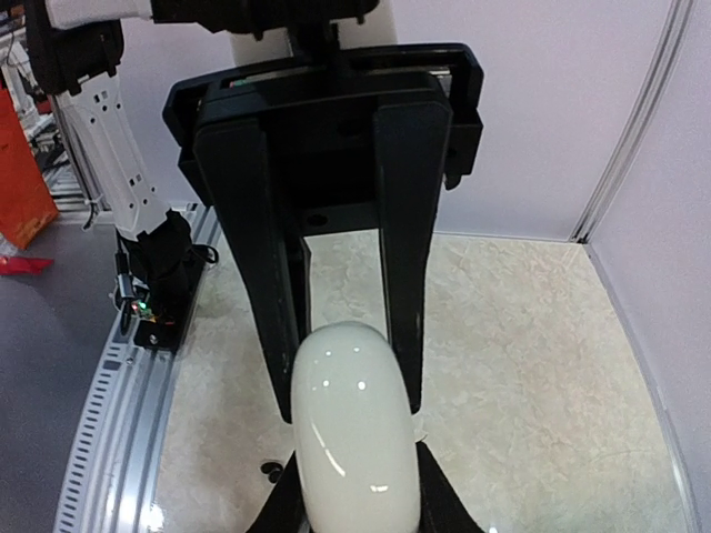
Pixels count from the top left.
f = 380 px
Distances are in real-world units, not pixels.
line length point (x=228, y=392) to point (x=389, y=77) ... 43.5 centimetres.
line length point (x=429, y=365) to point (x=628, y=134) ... 55.4 centimetres.
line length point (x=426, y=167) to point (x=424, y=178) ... 0.3 centimetres.
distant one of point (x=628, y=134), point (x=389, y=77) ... Point (x=628, y=134).
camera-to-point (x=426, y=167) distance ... 8.9 centimetres.
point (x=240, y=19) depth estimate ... 6.5 centimetres.
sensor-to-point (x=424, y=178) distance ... 8.9 centimetres.
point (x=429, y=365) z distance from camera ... 48.6 centimetres.
